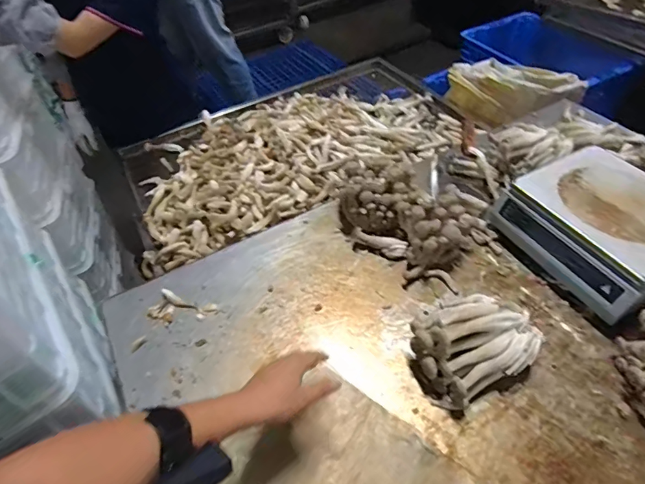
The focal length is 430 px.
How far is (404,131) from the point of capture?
3.837 feet

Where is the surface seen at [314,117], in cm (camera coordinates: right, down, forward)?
(-2.6, -36.2, 123.9)

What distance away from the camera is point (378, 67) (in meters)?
1.587

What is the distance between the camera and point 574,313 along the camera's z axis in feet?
2.380

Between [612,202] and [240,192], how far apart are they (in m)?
0.725

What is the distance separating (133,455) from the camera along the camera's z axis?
0.380m

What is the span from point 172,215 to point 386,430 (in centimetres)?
74.4

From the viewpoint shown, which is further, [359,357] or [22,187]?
[22,187]

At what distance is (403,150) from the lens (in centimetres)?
109.2

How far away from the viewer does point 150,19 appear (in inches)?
45.48

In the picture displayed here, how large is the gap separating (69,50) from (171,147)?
16.54 inches

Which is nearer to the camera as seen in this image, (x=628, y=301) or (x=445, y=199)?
(x=628, y=301)

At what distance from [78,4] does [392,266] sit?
94.5 cm

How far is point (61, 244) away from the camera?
1.063 meters

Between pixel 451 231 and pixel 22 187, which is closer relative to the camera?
pixel 451 231

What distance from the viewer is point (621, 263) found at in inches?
26.22

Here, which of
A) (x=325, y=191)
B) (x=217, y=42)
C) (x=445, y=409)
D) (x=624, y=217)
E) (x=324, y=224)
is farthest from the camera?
(x=217, y=42)

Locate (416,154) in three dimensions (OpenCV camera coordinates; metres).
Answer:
(0.241, -0.228, 1.125)

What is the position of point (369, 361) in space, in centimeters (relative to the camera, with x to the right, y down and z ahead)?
(7.1, 18.3, 68.3)

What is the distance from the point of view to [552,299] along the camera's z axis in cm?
74.1

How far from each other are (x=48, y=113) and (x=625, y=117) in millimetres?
1976

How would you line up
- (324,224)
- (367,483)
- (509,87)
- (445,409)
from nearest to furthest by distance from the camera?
(367,483) → (445,409) → (324,224) → (509,87)

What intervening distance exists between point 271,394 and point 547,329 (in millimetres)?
454
